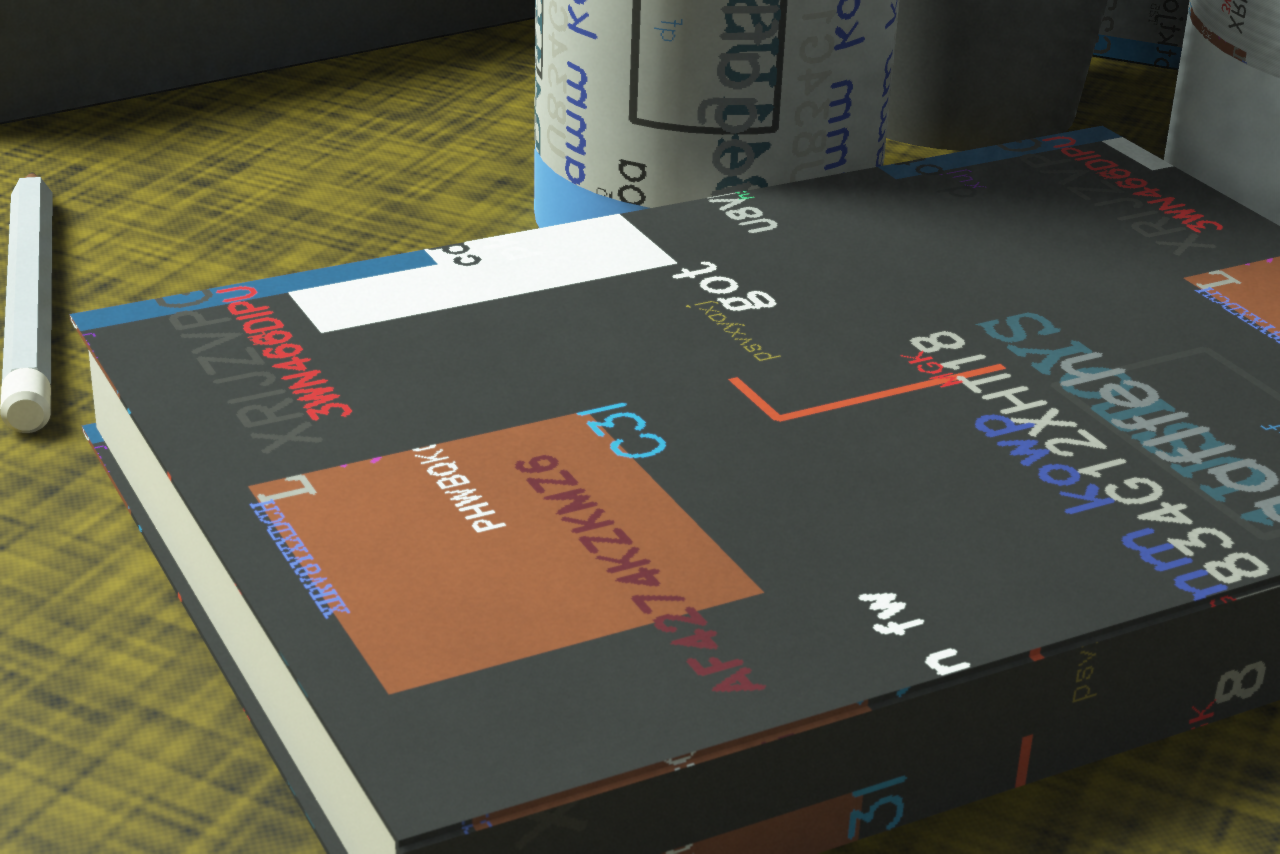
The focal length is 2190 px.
What is the depth value of point column 273, row 7? Reply in plain English.
Roughly 0.481 metres.
How much distance separates the camera from point column 526, row 72? Reply in plain English.
Roughly 0.493 metres.
The pencil near column 28, row 309: more than 0.6 metres from the lens or not?
no
Depth reading at point column 560, row 93? Reply in plain English.
Depth: 0.398 metres.
What's the distance to point column 1192, row 79 from the camera position? Reply in plain English.
Roughly 0.416 metres from the viewpoint.
Estimate how far from the lens point column 914, row 357 is. Reply in plain English.
Looks like 0.335 metres.
